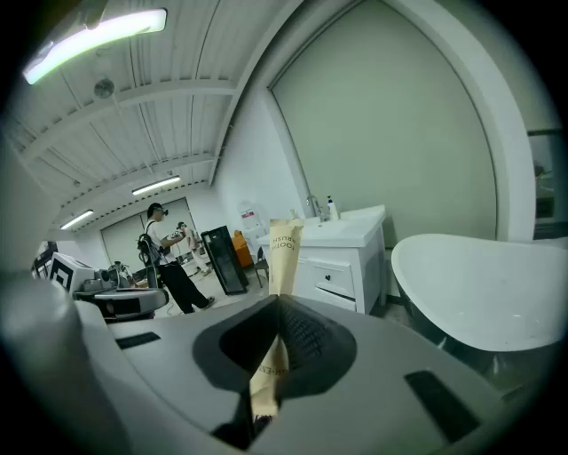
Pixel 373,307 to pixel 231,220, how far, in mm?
3847 millimetres
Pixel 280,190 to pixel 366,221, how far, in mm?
1077 millimetres
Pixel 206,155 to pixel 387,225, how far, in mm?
3659 millimetres
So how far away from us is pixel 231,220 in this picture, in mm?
3857 millimetres
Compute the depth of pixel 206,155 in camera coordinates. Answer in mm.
2740 millimetres
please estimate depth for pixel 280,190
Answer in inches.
61.9 inches
